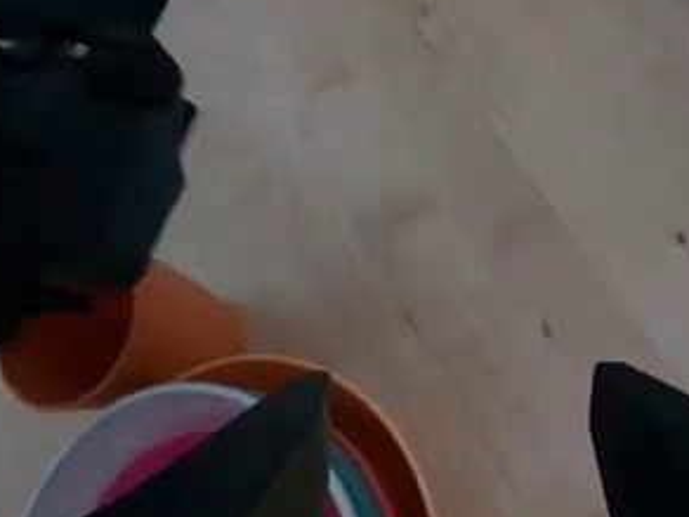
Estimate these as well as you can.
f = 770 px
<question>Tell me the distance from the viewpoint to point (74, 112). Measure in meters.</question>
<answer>0.195 meters from the camera.</answer>
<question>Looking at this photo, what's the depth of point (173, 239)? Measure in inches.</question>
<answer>Roughly 17.6 inches from the viewpoint.</answer>
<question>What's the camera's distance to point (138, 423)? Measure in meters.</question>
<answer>That's 0.304 meters.</answer>
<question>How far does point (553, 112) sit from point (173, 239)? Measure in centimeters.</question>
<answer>It's about 22.1 centimeters.</answer>
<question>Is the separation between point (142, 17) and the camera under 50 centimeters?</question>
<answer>yes</answer>
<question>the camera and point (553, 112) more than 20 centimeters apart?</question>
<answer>yes</answer>
